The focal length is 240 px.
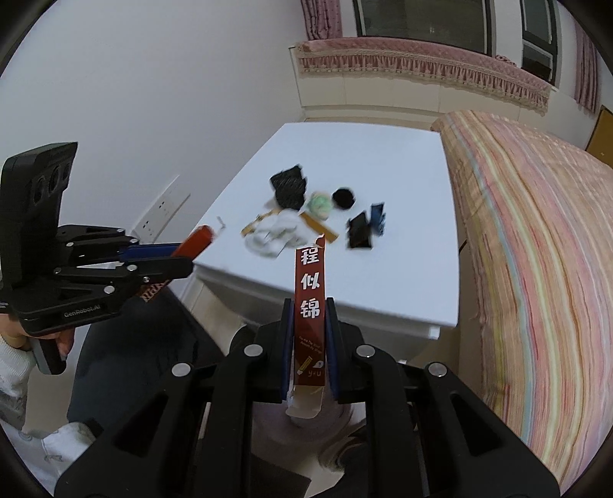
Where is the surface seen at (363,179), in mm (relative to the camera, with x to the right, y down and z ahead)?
(81, -99, 321)

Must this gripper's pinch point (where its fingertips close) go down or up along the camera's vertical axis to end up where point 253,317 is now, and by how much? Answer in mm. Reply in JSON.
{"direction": "down", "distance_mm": 88}

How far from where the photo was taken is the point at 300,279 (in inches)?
4.97

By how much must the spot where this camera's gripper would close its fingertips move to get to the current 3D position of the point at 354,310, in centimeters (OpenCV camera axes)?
(4.4, 2.2, 8.8)

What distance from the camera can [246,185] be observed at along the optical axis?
1.188ft

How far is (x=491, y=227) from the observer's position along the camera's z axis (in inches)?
14.71

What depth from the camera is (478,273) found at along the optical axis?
37.3 cm

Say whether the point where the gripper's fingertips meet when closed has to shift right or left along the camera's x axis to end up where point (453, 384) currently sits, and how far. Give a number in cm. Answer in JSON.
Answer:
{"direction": "right", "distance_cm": 4.6}

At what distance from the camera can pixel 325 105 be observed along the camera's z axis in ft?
5.051

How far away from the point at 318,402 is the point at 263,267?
0.583 ft

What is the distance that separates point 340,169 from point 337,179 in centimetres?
2.8

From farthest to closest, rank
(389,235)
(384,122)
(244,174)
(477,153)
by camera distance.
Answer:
1. (384,122)
2. (477,153)
3. (244,174)
4. (389,235)

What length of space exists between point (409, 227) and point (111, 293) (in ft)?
0.933

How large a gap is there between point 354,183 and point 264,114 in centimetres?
106.5

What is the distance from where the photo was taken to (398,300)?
205mm

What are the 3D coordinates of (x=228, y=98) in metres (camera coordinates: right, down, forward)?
(-0.331, -0.638, 0.819)

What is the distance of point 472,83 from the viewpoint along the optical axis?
0.969 metres

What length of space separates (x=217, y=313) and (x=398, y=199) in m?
0.734

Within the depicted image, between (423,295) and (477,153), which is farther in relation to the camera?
(477,153)

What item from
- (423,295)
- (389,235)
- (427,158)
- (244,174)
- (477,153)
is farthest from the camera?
(477,153)

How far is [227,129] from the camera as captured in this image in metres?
0.874

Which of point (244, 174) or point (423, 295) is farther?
point (244, 174)

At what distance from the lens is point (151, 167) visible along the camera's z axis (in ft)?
1.868

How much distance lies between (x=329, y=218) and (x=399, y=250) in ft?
0.305

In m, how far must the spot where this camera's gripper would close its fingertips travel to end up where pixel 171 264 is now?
0.103

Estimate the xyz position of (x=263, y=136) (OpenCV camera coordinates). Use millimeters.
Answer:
(-228, -603, 1162)
